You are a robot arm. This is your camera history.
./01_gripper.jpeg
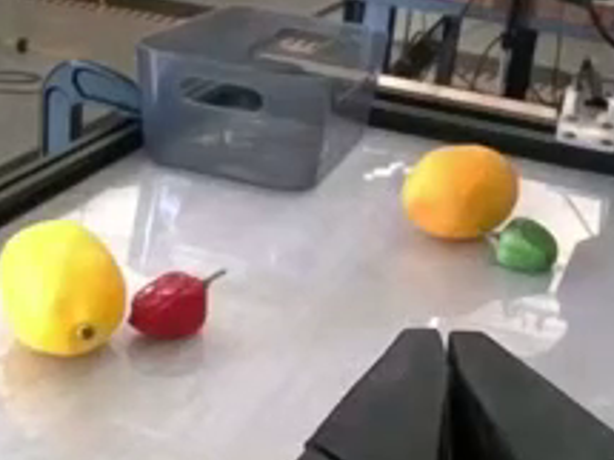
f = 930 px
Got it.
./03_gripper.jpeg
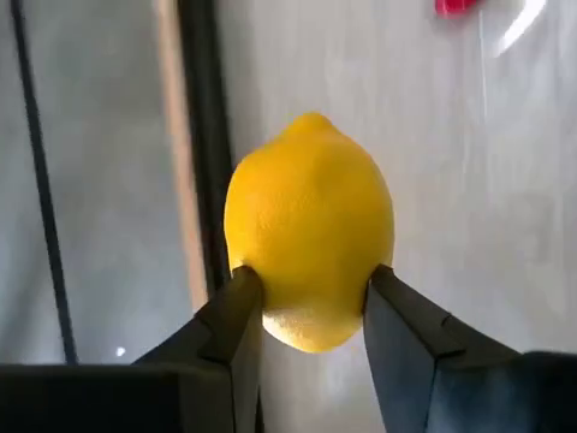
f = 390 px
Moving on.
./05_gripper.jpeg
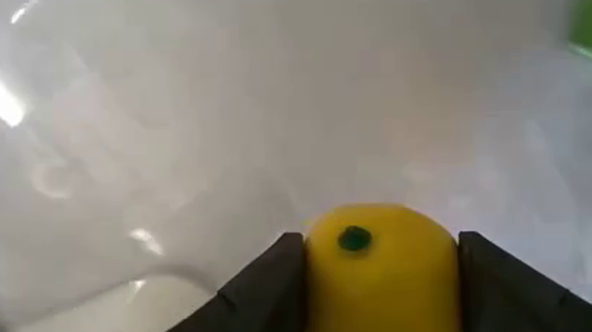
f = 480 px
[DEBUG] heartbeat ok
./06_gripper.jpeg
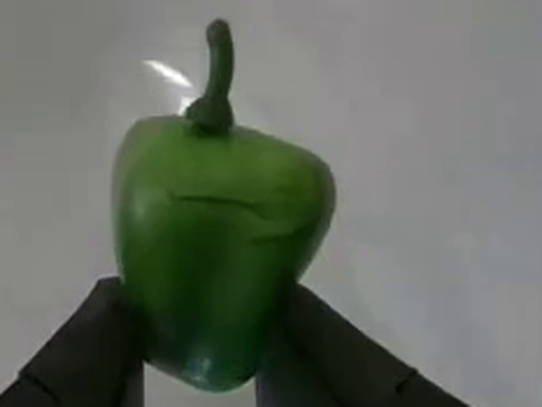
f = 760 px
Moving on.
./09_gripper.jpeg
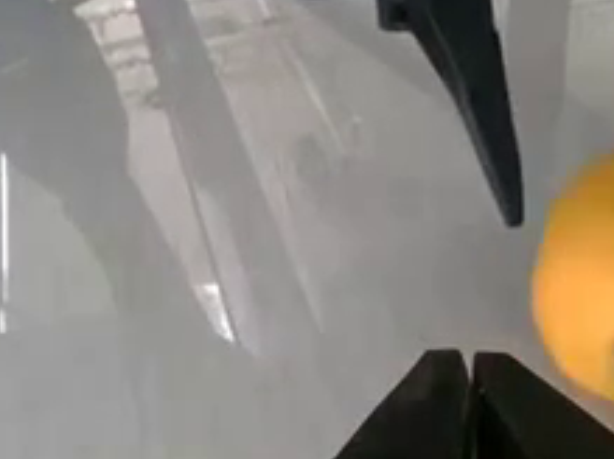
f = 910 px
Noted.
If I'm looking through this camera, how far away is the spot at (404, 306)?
0.257 meters

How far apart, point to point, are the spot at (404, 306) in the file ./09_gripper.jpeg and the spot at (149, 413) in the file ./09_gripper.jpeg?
0.075 meters

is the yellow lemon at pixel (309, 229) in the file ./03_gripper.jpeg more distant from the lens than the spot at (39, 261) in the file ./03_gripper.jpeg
Nope

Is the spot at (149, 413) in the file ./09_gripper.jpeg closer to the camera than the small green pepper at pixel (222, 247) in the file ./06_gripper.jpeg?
Nope

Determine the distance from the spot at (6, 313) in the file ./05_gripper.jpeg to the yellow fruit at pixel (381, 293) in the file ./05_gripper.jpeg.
0.289 meters

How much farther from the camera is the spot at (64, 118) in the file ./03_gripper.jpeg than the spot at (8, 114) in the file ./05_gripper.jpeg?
1.205 meters

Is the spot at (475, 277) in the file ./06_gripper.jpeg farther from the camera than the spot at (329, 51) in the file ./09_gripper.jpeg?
Nope

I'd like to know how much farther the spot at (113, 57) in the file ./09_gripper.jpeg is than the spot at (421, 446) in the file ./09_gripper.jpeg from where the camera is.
0.314 meters

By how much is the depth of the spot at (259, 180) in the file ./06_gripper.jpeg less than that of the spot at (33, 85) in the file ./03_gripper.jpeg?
1.350 meters

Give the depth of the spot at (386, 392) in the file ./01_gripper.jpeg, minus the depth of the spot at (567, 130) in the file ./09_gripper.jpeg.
-0.235 meters

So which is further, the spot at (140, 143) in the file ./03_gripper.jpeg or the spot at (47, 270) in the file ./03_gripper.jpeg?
The spot at (47, 270) in the file ./03_gripper.jpeg

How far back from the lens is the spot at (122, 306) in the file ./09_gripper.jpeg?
0.268 meters

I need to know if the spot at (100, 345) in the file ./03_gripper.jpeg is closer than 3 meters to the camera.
Yep

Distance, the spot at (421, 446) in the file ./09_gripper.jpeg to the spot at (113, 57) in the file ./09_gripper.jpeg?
0.339 meters

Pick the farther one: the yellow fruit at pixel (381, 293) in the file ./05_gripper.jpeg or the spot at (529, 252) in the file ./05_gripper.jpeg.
The spot at (529, 252) in the file ./05_gripper.jpeg

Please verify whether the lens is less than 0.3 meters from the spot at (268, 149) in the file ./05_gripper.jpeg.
Yep

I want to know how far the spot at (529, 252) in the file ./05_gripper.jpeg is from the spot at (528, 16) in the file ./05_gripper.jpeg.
0.082 meters

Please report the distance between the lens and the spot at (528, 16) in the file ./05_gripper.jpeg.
0.119 meters

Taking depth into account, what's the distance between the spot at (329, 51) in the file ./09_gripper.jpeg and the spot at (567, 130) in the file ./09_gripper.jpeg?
0.109 meters

